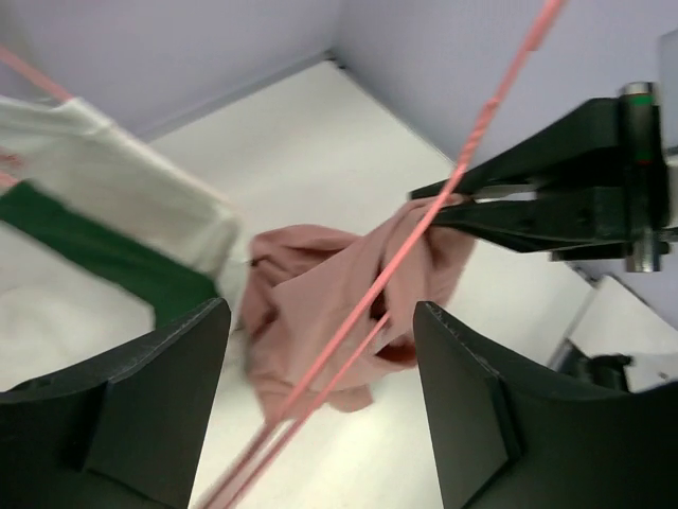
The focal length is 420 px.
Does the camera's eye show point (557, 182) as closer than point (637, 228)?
No

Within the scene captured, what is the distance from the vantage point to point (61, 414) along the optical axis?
0.061 m

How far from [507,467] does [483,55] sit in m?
0.775

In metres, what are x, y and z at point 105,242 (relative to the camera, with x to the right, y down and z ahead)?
(-0.155, -0.013, 0.278)

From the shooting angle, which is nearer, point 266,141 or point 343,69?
point 266,141

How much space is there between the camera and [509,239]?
0.767ft

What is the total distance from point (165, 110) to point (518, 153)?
0.651 m

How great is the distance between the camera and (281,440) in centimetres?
49.8

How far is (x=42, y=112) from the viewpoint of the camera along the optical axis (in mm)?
283

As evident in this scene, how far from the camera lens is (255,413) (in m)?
0.519

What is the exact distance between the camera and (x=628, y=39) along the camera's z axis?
0.560 meters

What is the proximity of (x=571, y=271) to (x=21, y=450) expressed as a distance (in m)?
0.838

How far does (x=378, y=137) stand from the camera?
802 millimetres

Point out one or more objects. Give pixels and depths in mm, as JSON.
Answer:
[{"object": "t-shirt", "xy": [318, 308], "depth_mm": 366}]

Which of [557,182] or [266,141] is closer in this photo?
[557,182]

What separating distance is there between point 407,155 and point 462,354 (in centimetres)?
74.7

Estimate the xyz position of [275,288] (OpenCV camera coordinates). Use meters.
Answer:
(-0.065, 0.031, 0.463)

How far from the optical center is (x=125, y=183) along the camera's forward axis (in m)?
0.343
